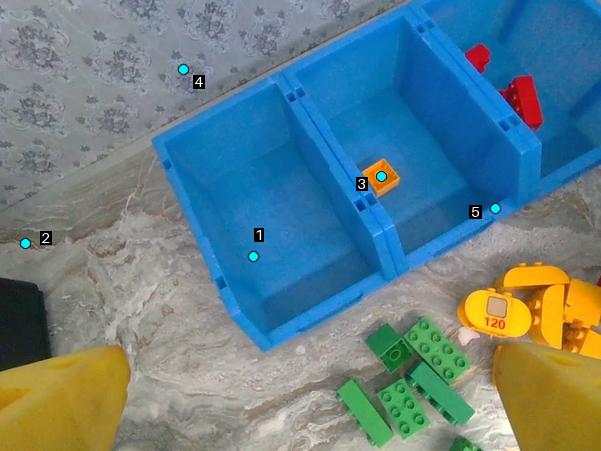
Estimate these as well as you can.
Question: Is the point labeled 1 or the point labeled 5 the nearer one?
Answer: It's the point labeled 5.

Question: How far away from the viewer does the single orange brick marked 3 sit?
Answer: It's roughly 436 mm from the lens.

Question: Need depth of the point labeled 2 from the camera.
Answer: Estimated at 490 mm.

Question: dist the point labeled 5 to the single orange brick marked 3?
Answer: roughly 128 mm

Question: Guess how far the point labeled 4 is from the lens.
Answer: Roughly 471 mm.

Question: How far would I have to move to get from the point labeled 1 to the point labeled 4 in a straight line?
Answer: About 257 mm, straight-line.

